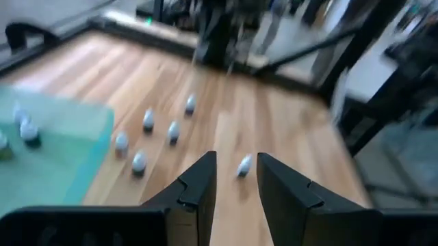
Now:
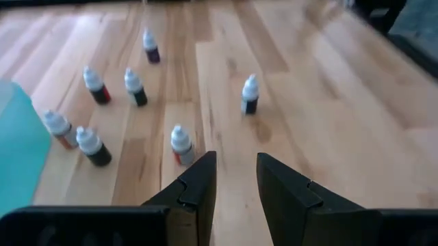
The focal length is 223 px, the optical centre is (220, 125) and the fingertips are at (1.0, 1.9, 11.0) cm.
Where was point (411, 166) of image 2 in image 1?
out of view
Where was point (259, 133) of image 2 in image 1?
[241, 195]
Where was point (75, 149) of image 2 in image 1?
[122, 160]
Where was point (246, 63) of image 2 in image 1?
[248, 141]
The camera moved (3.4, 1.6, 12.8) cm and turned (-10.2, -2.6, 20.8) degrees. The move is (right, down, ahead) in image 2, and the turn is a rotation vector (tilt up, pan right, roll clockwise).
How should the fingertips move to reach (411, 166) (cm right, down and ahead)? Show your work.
Match in image 1: out of view, so can't triangulate
Depth by eye ≈ 21.6 cm
Right of the camera ≈ 18.8 cm
Down from the camera ≈ 4.0 cm
From the fingertips = (right, down, depth) − fingertips = (18.8, 4.0, 21.6) − (1.0, 1.9, 11.0) = (17.8, 2.1, 10.6) cm
Is that point where the fingertips would close? no
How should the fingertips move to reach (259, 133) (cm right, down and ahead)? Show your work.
Match in image 1: (241, 195)
Lens distortion: small
With the camera's turn undone = (241, 195) rotated by (10.2, 2.6, -20.8) degrees = (266, 141)
Shift in y = 141 − 133 = 8 px, too small to triangulate
Depth by eye ≈ 24.5 cm
Right of the camera = (x − centre x) × depth ÷ focal length = (259 − 220) × 24.5 ÷ 223 = 4.3 cm
Down from the camera = (y − centre y) × depth ÷ focal length = (133 − 125) × 24.5 ÷ 223 = 0.9 cm
From the fingertips = (right, down, depth) − fingertips = (4.3, 0.9, 24.5) − (1.0, 1.9, 11.0) = (3.3, -1.0, 13.5) cm
Is that point where the fingertips would close? no
